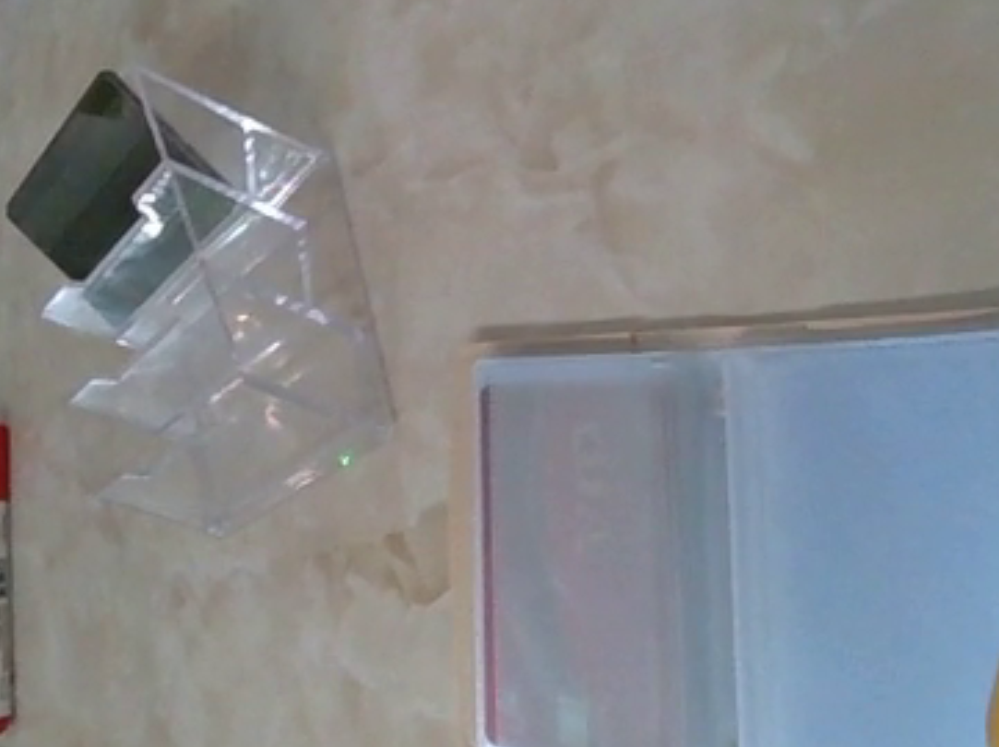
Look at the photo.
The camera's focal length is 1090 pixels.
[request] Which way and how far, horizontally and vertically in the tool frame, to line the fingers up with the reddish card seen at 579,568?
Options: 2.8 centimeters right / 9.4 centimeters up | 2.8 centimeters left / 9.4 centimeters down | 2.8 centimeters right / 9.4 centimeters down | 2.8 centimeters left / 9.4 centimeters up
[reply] 2.8 centimeters right / 9.4 centimeters down
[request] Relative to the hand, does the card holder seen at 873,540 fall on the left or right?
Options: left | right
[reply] right
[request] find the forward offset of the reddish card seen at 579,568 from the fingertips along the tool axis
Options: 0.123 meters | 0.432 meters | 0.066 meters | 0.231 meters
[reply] 0.123 meters
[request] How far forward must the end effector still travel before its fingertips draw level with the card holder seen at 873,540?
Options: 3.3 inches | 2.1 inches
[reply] 3.3 inches
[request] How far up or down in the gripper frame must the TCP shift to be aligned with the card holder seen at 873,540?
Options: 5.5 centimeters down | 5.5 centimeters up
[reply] 5.5 centimeters down
